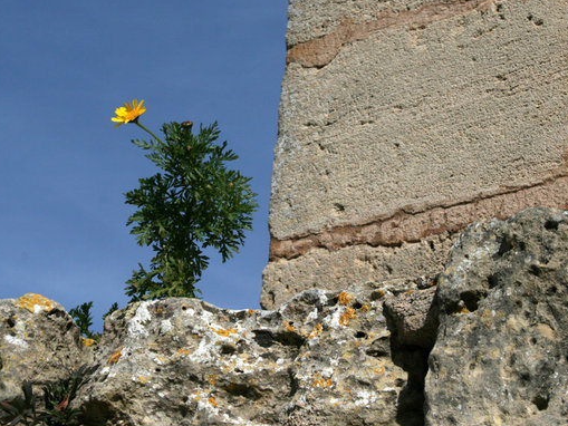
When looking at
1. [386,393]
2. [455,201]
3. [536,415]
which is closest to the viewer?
[536,415]

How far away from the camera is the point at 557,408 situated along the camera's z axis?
235 cm

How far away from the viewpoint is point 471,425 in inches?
95.2

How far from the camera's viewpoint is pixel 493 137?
3690mm

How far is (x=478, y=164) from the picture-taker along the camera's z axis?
12.1 feet

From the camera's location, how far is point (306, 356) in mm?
3005

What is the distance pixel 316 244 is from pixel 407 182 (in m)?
0.45

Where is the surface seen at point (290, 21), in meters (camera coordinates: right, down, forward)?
(0.03, -0.87, 4.59)

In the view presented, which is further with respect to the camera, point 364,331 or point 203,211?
point 203,211

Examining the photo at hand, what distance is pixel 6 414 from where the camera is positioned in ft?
9.91

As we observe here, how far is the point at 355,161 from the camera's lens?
13.3 feet

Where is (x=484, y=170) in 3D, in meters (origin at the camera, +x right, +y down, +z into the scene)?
(0.73, -0.16, 3.67)

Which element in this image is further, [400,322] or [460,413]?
[400,322]

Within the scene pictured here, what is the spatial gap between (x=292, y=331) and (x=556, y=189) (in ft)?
3.60

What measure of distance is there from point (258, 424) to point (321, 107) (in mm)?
1707

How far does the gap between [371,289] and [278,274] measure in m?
0.99

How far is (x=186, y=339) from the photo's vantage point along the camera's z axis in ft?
10.2

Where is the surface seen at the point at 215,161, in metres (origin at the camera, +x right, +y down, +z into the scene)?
(-0.29, -0.22, 4.34)

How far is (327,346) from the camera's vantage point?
9.83 ft

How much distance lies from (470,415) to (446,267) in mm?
495

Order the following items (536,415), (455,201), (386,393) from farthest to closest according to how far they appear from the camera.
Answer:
(455,201) → (386,393) → (536,415)

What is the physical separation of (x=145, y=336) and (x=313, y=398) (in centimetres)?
60
